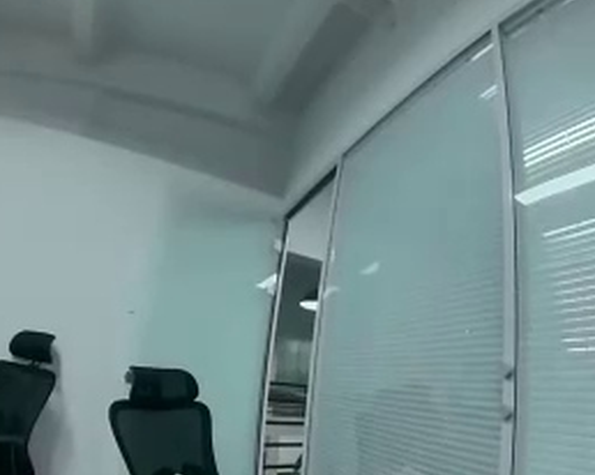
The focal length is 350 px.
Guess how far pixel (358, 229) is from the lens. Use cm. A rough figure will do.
Pixel (358, 229) lies at roughly 159 cm from the camera.

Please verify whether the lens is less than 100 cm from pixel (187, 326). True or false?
false

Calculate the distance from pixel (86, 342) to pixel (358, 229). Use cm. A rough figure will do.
A string stretched from pixel (86, 342) to pixel (358, 229) would measure 192 cm.

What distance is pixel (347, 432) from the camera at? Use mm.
Looking through the camera, pixel (347, 432) is about 1192 mm away.

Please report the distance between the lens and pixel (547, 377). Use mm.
The estimated depth of pixel (547, 377) from the camera is 561 mm.

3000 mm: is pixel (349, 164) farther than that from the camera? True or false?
false

